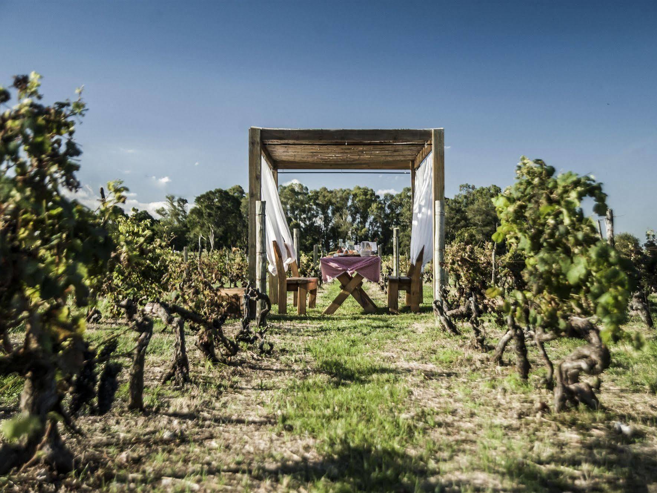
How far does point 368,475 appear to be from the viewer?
200 centimetres

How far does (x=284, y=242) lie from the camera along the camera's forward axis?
26.3ft

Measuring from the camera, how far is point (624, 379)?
3330 mm

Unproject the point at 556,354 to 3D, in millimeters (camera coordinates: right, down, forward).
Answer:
(2331, 1104, 4197)

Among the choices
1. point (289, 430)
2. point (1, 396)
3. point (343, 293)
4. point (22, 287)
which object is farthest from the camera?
point (343, 293)

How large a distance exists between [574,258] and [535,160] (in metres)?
0.79

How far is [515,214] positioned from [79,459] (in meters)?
2.88

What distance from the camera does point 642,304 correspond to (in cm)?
559

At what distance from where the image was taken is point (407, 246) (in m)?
33.7

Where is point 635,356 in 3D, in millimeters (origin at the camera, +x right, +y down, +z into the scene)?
(2996, 1072, 3994)

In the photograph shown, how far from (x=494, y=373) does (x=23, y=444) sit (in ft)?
10.9

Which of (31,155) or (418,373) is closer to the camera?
(31,155)

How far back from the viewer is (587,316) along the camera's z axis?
261 cm

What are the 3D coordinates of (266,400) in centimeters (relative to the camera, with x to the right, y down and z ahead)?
(-45, 113, 304)

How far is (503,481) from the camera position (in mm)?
1894

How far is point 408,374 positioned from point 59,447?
2.62 m

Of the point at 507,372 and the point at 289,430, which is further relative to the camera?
the point at 507,372

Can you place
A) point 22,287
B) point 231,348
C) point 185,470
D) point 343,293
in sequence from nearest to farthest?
point 22,287, point 185,470, point 231,348, point 343,293

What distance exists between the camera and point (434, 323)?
244 inches

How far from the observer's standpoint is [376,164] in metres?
8.93

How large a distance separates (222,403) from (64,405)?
1.05 metres

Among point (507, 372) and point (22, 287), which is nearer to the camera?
point (22, 287)

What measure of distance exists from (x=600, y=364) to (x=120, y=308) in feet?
16.7
